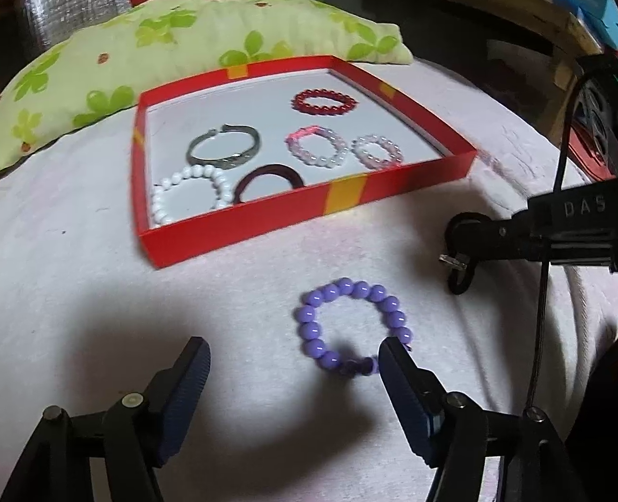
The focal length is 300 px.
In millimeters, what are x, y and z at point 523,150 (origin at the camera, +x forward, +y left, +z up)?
(307, -292, 139)

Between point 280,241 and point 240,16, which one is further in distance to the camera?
point 240,16

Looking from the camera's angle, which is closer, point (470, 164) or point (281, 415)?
point (281, 415)

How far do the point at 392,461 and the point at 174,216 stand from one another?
19.4 cm

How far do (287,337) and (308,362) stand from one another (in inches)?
0.66

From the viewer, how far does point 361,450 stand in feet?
0.370

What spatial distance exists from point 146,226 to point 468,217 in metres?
0.212

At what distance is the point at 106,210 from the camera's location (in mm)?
198

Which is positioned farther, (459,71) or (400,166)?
(459,71)

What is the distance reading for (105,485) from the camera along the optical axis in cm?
8.5

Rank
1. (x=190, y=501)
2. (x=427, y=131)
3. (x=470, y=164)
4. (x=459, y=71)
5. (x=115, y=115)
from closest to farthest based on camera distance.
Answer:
1. (x=190, y=501)
2. (x=470, y=164)
3. (x=427, y=131)
4. (x=115, y=115)
5. (x=459, y=71)

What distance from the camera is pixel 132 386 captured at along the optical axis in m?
0.121

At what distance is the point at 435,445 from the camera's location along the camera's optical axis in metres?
0.059

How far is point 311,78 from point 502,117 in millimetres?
321

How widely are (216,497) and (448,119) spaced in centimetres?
42.6

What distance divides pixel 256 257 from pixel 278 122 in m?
0.154

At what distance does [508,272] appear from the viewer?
6.91 inches

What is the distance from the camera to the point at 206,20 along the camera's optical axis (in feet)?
1.057

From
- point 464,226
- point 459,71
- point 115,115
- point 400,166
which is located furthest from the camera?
point 459,71

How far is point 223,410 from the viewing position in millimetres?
120

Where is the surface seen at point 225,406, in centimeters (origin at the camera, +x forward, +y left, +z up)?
(12.2, 3.9, -7.3)

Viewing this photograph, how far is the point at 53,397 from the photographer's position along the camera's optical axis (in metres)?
0.106

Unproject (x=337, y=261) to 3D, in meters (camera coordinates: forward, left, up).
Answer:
(0.172, -0.017, -0.006)
